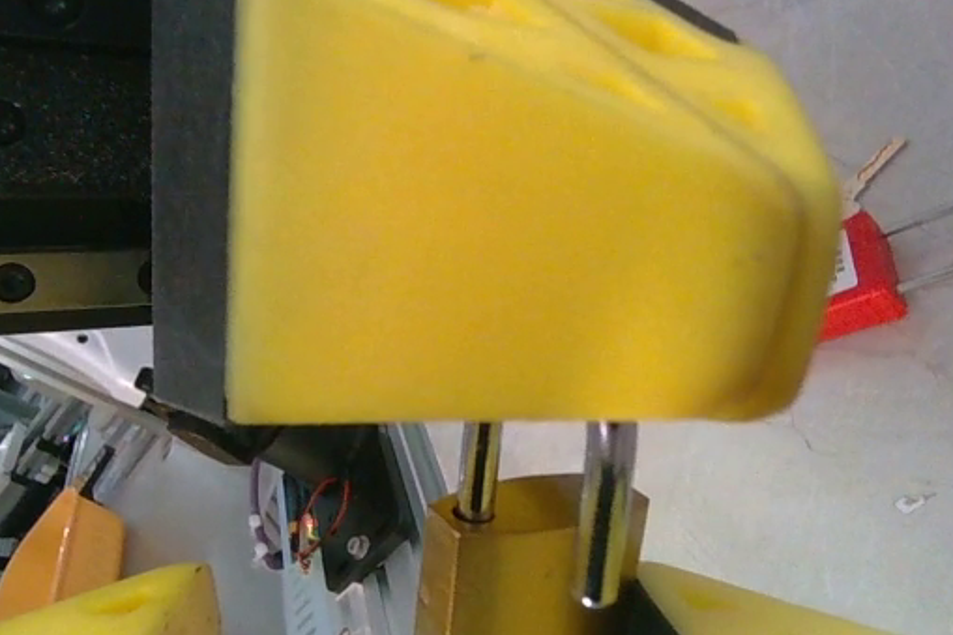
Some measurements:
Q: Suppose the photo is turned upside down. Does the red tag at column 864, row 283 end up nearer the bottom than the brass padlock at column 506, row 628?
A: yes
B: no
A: A: yes
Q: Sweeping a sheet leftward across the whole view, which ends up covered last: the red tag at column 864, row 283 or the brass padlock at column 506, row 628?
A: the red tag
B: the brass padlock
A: B: the brass padlock
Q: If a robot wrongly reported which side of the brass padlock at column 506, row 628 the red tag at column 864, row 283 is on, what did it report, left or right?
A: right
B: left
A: B: left
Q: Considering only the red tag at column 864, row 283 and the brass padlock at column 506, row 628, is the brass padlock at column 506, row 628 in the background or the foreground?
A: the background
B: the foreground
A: B: the foreground
